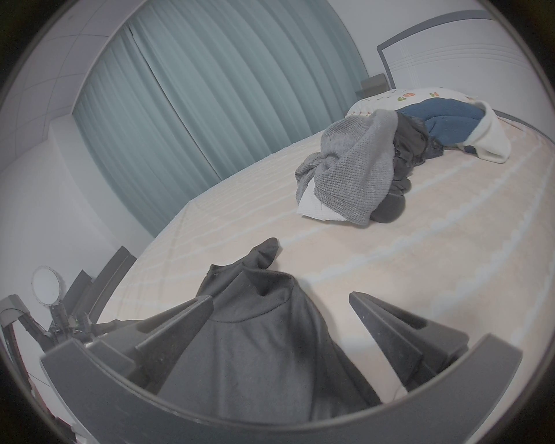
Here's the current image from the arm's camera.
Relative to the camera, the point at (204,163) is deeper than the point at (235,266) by 117.8 centimeters.
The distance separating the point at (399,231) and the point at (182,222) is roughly 94.0 centimeters.
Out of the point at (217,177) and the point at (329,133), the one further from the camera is the point at (217,177).
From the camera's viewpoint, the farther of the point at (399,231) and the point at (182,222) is the point at (182,222).
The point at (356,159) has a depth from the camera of 15.5 centimeters.
